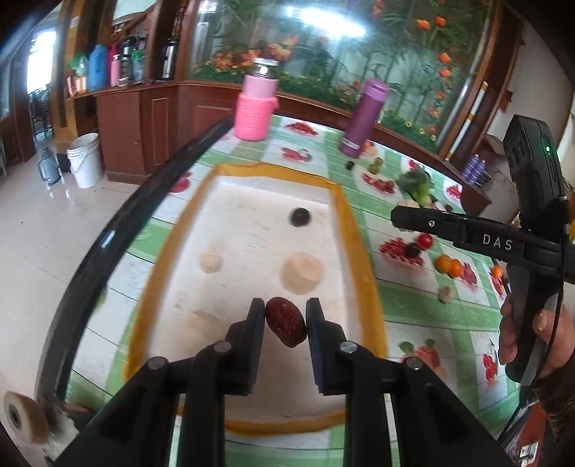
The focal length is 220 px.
Query: Any idea how far the dark round fruit at (300, 216) is from point (282, 293)?
Result: I'd say 10.6 centimeters.
Query: what depth is the dark red date at (286, 326) at
Result: Roughly 10.6 centimeters from the viewpoint.
Query: How far away from the viewer does the dark round fruit at (300, 216) sit?
Result: Approximately 27.7 centimeters.
